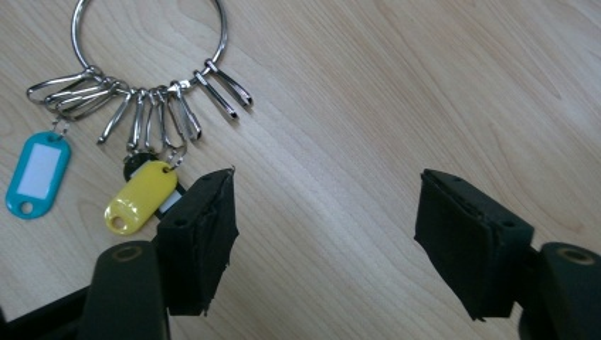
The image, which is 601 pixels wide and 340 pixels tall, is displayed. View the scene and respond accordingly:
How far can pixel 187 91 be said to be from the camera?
184 millimetres

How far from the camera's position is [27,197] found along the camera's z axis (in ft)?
0.531

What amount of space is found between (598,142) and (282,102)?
0.233 meters

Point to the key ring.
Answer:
(145, 85)

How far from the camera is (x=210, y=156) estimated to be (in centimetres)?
18.2

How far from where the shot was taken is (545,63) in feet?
0.736

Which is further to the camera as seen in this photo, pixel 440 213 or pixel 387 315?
pixel 387 315

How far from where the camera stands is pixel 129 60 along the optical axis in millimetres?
180

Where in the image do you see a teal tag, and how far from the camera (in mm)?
(38,174), 163 mm

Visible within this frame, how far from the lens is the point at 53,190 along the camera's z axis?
0.164m

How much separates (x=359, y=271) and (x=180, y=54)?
0.171 m

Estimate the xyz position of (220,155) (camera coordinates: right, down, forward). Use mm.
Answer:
(-47, -9, 183)

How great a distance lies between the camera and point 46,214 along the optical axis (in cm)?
16.4

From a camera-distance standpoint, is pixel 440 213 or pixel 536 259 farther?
pixel 440 213

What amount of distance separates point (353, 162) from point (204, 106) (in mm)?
97

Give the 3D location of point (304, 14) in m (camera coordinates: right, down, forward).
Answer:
(0.003, -0.101, 0.200)

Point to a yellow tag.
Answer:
(141, 196)

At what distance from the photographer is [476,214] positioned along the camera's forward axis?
0.073 metres

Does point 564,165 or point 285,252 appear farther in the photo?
point 564,165

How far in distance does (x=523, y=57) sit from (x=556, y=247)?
0.706ft
